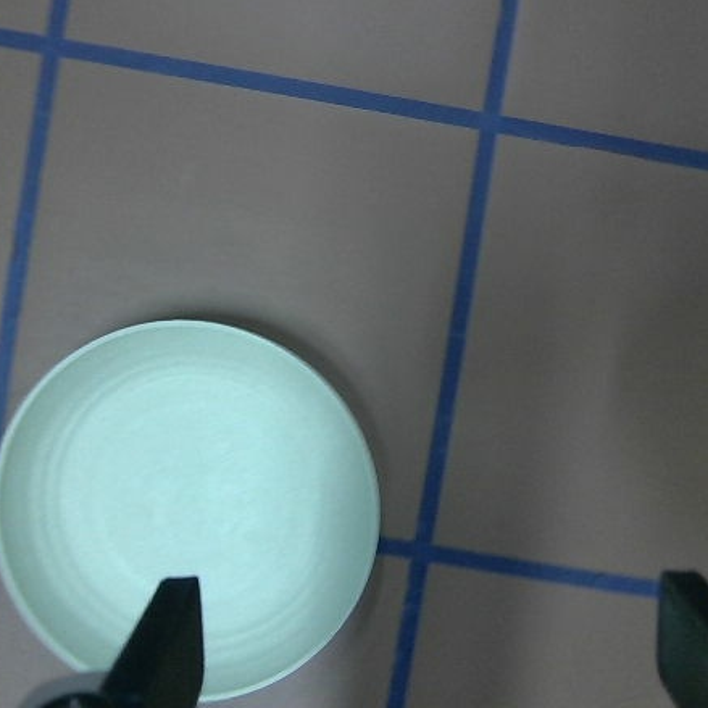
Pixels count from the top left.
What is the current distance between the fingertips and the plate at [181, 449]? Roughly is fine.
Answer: 11 inches
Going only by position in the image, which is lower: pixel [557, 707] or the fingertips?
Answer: pixel [557, 707]
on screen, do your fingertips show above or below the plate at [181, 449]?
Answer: below
